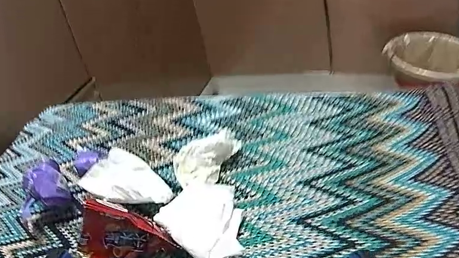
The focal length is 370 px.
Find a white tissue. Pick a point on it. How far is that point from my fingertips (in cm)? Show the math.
Where the fingertips would meet: at (214, 256), depth ~ 12.9 cm
White tissue: at (202, 157), depth ~ 34.1 cm
Ahead = object depth - fingertip depth = 34.1 - 12.9 = 21.2 cm
Right of the fingertips ~ -1.0 cm
Down from the fingertips ~ -3.4 cm
Distance = sqrt(ahead**2 + right**2 + down**2) = sqrt(21.2**2 + (-1.0)**2 + (-3.4)**2) = 21.5 cm
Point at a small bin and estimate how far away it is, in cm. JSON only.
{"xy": [420, 57], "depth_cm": 91.9}
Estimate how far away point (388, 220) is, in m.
0.261
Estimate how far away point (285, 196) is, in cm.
31.0
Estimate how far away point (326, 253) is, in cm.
25.5
